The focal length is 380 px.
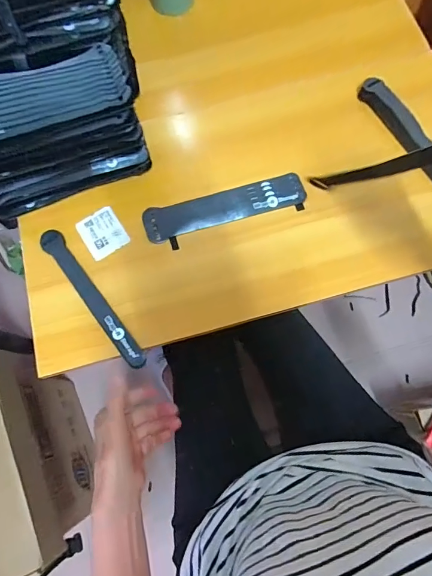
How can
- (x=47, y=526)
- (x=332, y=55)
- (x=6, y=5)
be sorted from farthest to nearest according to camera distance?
(x=332, y=55) → (x=47, y=526) → (x=6, y=5)

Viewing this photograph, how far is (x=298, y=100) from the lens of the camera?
659 millimetres

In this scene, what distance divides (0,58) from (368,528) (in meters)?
0.57

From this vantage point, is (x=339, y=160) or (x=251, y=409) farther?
(x=339, y=160)

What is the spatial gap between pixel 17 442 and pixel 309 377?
0.44m

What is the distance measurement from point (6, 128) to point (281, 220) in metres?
0.32

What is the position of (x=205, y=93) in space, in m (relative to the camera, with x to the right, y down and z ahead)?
(-0.019, -0.347, 0.682)

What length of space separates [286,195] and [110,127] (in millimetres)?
220

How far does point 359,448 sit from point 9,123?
0.52 m

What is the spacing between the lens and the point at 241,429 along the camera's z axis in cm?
56.4

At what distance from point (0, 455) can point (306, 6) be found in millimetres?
837

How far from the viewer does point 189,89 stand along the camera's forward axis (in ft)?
2.23

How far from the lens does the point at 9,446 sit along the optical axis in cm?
54.7

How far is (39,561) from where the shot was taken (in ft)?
1.65

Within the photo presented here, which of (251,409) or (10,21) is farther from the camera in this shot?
(251,409)

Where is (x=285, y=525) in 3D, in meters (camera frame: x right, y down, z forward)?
(0.057, 0.195, 0.315)

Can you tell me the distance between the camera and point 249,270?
46.4cm

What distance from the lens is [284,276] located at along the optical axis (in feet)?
1.53

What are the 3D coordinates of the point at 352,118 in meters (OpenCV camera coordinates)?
(0.221, -0.276, 0.623)

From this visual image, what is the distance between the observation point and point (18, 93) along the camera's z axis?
401 millimetres

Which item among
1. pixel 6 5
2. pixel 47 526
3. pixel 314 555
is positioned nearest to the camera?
pixel 314 555

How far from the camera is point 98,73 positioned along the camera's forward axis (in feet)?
1.33
